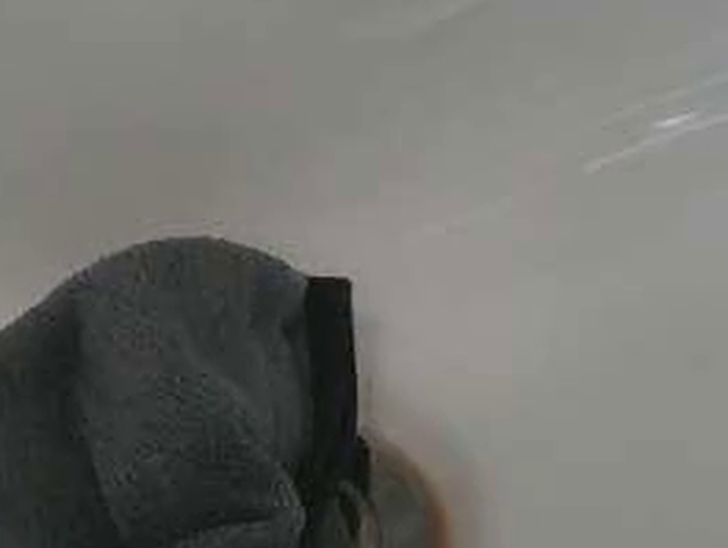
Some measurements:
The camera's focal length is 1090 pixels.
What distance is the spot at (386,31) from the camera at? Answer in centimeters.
24.1 cm

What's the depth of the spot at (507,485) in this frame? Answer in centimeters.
24.2 cm

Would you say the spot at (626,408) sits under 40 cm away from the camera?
yep

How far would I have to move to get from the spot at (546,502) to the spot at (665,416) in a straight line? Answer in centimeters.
3.2 cm

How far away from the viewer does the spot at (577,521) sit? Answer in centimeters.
23.9 cm

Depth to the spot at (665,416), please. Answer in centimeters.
24.9 cm

